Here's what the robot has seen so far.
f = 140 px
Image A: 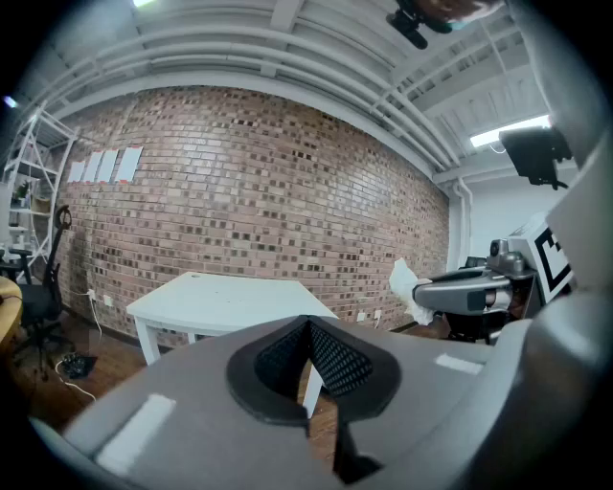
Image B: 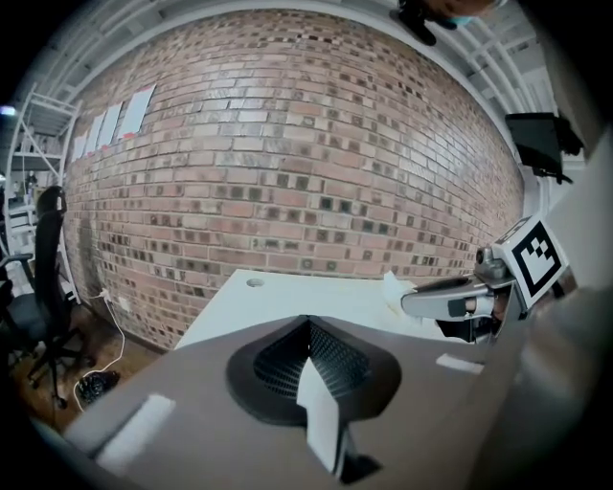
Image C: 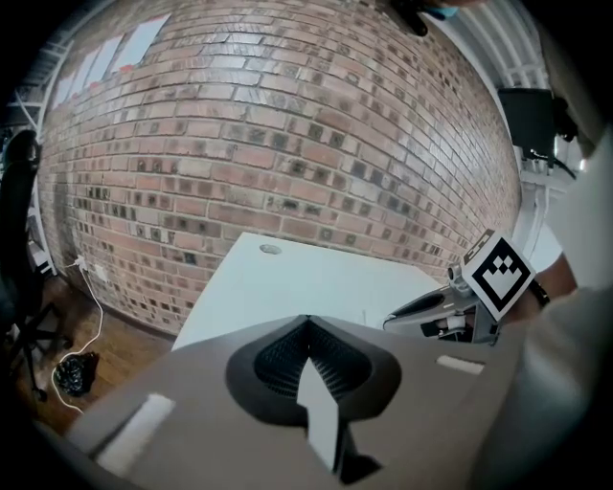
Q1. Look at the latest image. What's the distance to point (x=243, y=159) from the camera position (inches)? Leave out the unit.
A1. 14.1

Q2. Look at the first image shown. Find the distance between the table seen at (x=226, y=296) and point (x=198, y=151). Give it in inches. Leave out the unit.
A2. 40.9

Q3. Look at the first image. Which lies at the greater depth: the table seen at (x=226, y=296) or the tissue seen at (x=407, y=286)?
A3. table

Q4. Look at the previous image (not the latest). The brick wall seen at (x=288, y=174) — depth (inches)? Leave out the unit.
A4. 18.9

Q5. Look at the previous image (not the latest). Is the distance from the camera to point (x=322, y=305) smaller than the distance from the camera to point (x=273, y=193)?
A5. Yes

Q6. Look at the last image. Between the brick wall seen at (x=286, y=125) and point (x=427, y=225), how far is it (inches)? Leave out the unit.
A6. 28.1

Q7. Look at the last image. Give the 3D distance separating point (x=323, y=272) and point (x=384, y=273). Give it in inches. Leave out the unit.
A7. 9.3

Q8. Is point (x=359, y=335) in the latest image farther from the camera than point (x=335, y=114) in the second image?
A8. No

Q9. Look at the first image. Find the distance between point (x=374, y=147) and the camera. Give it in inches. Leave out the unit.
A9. 54.5

